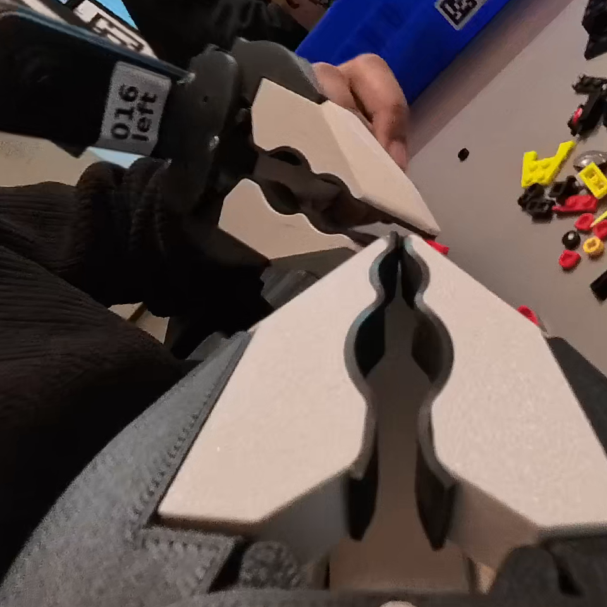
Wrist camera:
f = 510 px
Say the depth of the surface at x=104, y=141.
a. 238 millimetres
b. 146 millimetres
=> a
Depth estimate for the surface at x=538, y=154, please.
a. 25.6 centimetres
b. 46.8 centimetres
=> a
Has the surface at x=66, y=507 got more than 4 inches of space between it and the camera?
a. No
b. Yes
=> a
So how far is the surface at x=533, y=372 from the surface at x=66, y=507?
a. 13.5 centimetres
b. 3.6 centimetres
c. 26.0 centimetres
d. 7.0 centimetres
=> d
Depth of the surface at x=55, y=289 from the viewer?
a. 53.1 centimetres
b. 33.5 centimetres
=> b
